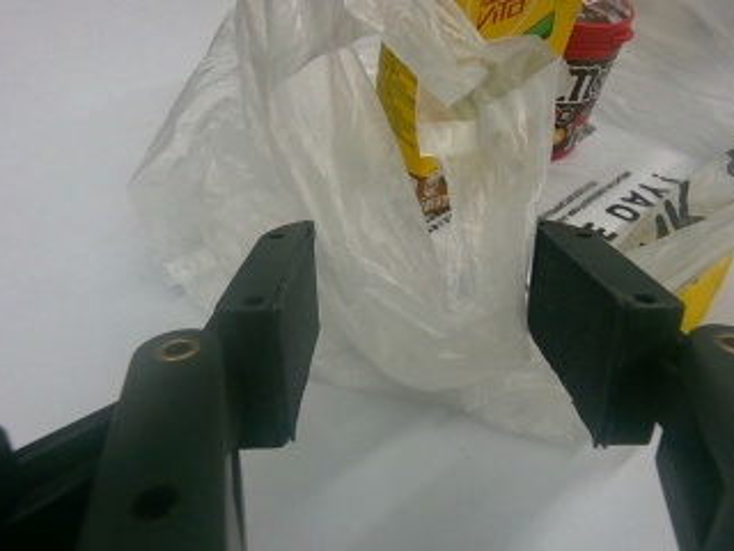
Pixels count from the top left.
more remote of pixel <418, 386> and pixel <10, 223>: pixel <10, 223>
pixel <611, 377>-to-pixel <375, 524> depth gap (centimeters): 6
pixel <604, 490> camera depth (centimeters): 15
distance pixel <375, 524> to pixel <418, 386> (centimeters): 4
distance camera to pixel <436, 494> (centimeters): 15
